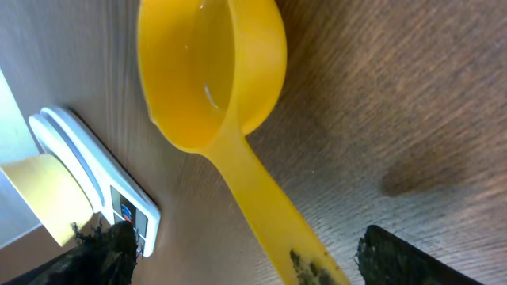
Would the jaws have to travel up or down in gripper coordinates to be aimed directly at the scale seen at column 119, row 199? down
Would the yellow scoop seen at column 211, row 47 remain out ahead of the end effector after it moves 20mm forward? yes
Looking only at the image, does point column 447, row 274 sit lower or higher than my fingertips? lower
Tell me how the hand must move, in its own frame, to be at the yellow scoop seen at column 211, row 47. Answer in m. left 0.017m, then up 0.063m, then forward 0.044m
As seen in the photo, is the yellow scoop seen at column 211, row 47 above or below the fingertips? above
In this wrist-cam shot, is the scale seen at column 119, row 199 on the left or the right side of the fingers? left
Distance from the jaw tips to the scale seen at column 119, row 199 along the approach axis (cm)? approximately 15.6cm
